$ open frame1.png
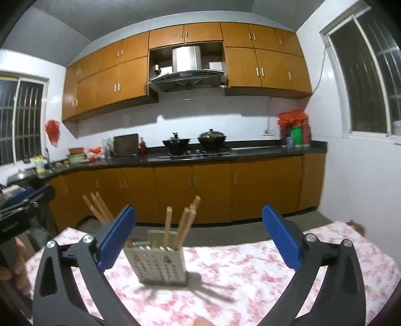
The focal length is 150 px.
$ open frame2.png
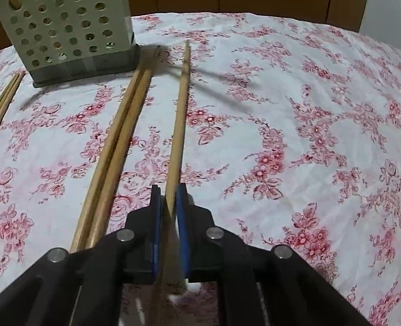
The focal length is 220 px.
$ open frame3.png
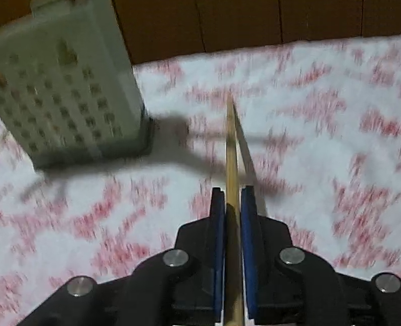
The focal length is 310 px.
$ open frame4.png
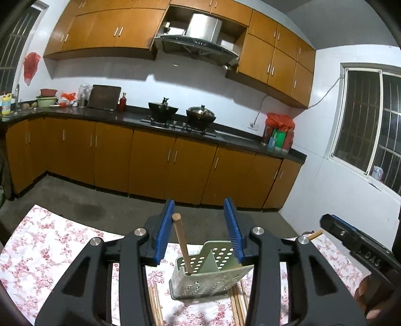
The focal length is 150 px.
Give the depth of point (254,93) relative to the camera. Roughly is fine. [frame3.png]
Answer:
1 foot.
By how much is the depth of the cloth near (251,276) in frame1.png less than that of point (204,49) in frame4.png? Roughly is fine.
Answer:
3 feet.
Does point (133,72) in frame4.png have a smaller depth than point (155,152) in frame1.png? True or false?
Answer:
True.
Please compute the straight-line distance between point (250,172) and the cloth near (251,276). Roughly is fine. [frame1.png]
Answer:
4 feet.
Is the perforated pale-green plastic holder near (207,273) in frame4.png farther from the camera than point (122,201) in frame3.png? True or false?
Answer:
False.
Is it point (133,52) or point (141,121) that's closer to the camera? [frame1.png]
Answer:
Point (133,52).
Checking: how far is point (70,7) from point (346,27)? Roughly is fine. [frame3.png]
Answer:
5 feet.
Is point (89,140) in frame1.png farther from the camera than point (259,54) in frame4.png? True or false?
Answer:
True.
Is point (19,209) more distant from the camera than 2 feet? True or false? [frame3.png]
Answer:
False.
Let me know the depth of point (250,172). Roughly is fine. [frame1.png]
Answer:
5 feet.
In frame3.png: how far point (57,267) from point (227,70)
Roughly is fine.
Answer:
1 foot.
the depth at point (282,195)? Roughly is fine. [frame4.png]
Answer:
6 feet.
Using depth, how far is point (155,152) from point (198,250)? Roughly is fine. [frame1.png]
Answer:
6 feet.
